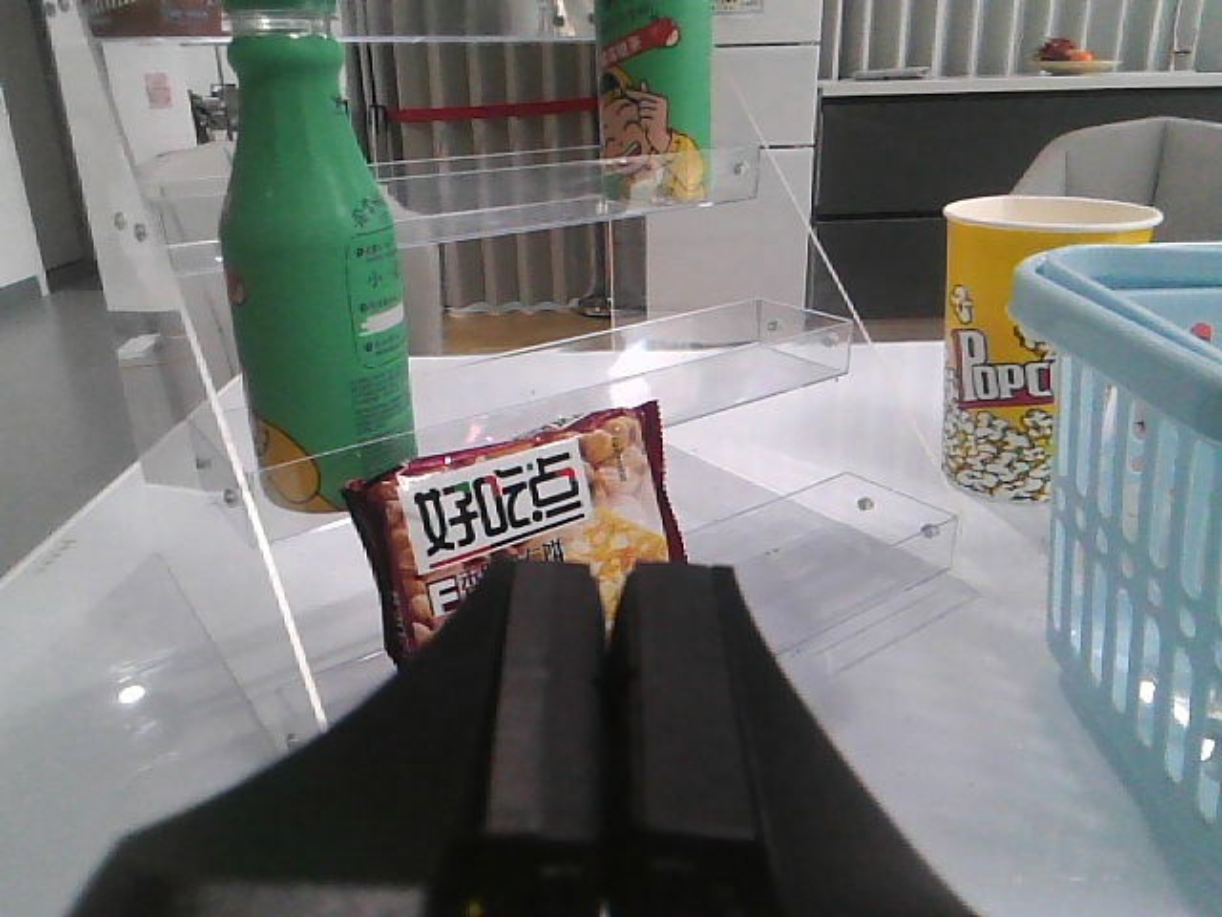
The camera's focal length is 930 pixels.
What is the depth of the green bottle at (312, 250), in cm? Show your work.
Physical size ≈ 6.5 cm
Endpoints: (221, 263), (395, 239)
Apparent size = √((395 − 221)² + (263 − 239)²) = 176 px
Distance = focal length × physical size ÷ apparent size = 930 × 6.5 ÷ 176 = 34.3 cm
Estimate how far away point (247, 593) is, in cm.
52.1
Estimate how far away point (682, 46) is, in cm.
50.9
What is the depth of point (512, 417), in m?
0.407
